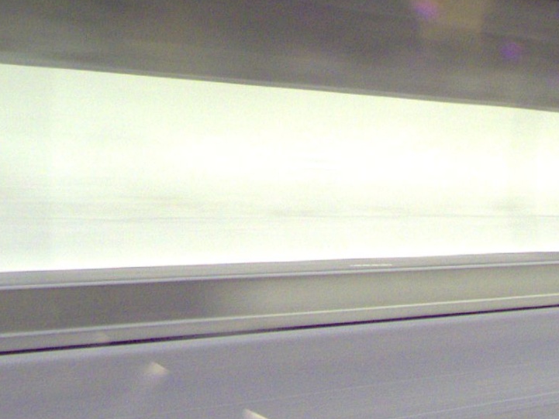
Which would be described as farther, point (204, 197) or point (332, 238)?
point (332, 238)

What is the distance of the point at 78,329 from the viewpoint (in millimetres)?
6946

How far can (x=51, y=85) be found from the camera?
11944mm

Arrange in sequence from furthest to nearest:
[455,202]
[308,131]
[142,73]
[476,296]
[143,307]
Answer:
1. [455,202]
2. [308,131]
3. [142,73]
4. [476,296]
5. [143,307]

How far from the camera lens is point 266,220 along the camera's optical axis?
1353 cm

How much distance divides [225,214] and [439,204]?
4515 millimetres

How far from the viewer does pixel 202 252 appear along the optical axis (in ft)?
42.6

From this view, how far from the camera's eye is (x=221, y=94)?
1301cm

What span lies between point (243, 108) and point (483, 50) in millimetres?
4919

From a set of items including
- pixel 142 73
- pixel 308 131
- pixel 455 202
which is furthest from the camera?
pixel 455 202

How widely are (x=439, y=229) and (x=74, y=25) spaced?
7622 millimetres

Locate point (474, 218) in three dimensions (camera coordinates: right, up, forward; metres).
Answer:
(4.04, -0.18, 15.41)

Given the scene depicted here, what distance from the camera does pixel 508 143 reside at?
51.5 ft

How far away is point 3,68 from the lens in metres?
11.6

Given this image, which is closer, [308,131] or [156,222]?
[156,222]

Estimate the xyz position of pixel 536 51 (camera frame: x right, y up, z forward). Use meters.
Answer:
(5.21, 3.09, 14.96)

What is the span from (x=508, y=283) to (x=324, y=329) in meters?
2.55

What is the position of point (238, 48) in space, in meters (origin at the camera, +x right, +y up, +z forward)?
(-0.65, 2.57, 12.78)

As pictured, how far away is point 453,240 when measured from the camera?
1507 cm

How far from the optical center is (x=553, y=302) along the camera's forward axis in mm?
9223

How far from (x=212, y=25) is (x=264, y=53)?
1026 millimetres

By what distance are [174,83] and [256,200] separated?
239cm

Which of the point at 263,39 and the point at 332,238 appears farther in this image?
the point at 332,238
